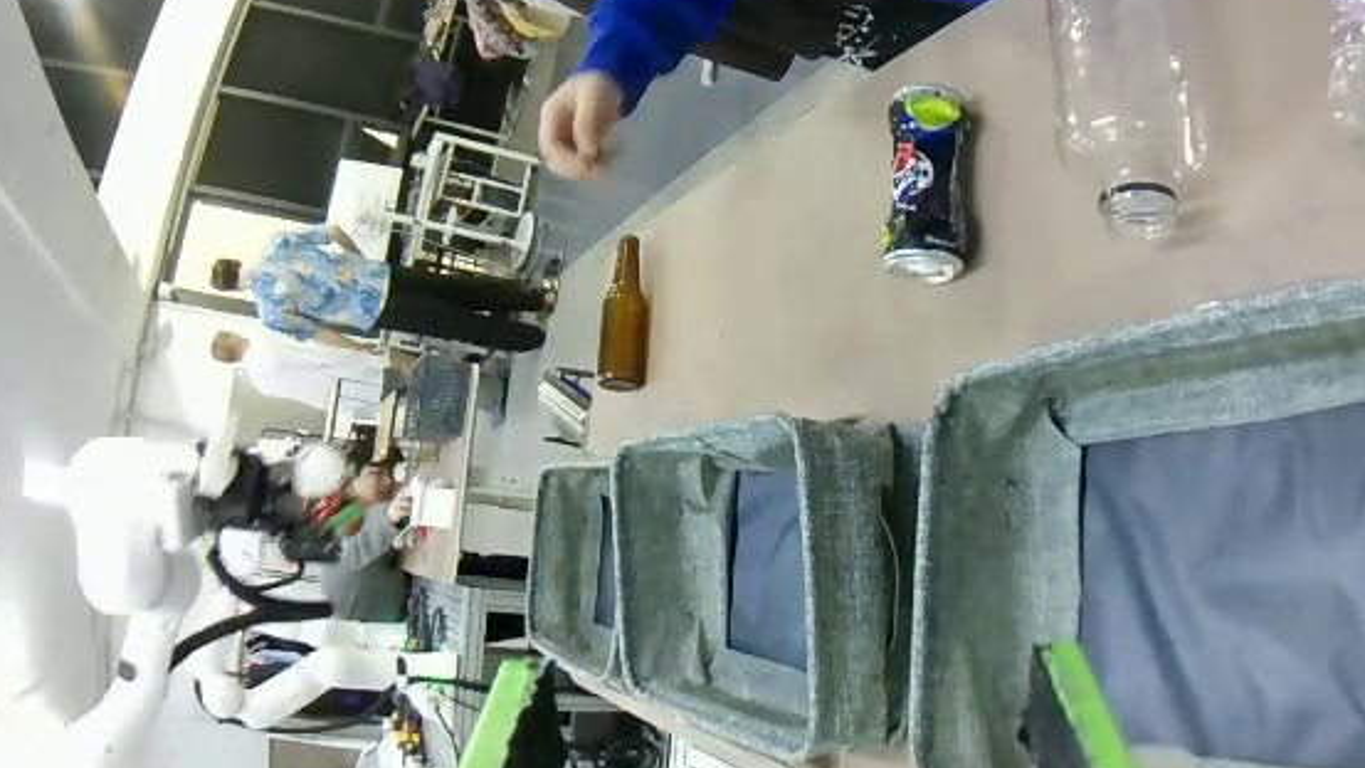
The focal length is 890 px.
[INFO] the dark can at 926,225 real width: 0.046 m
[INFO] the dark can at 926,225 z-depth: 0.560 m
